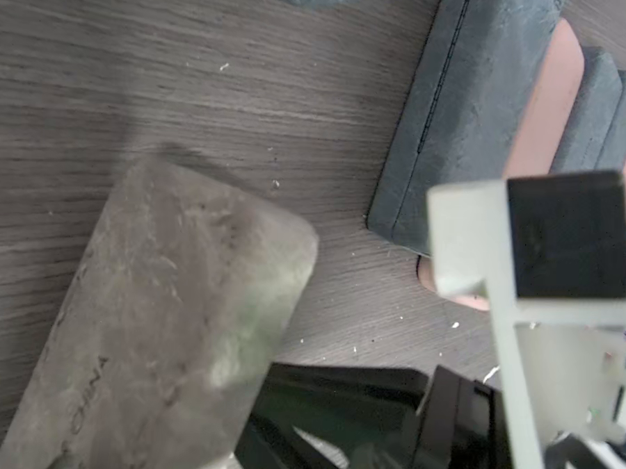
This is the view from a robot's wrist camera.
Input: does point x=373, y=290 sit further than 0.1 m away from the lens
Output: yes
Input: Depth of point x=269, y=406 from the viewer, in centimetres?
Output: approx. 15.9 cm
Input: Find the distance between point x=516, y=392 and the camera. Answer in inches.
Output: approx. 5.3 in
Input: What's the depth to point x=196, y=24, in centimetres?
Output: approx. 15.1 cm
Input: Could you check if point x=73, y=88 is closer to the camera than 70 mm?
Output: no
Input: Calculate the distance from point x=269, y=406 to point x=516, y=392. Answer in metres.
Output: approx. 0.071 m
